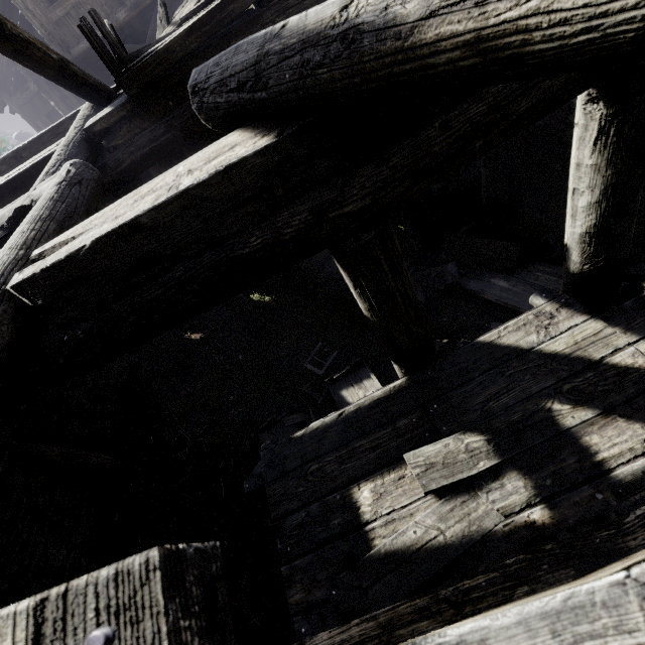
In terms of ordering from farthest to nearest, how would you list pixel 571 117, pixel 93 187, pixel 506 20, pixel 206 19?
pixel 571 117, pixel 206 19, pixel 93 187, pixel 506 20

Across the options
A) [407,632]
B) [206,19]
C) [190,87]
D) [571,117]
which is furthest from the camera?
[571,117]

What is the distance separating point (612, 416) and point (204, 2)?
23.7ft

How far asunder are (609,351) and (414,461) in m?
2.24

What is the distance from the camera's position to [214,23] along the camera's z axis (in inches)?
167

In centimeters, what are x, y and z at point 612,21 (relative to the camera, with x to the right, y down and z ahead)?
(79, -82, 88)

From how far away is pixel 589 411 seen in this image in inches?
118

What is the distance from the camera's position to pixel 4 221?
3.41 metres

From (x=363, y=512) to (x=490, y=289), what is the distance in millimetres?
5149

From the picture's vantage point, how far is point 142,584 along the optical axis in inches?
16.2

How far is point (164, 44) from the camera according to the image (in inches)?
166

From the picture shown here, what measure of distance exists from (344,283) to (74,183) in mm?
6440

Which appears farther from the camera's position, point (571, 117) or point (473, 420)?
point (571, 117)

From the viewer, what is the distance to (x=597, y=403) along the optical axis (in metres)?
3.01

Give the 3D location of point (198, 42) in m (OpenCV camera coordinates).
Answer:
(-1.66, -3.74, 4.31)

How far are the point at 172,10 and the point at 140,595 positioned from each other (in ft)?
60.6

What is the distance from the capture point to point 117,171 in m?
5.09

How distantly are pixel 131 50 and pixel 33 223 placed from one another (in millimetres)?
14240

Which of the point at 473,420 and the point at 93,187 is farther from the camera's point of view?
the point at 93,187

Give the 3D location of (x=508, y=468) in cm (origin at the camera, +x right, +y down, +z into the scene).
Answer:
(175, 137, 304)

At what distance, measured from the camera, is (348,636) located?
90 cm

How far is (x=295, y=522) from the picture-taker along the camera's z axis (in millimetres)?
3502

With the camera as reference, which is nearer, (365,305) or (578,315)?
(365,305)
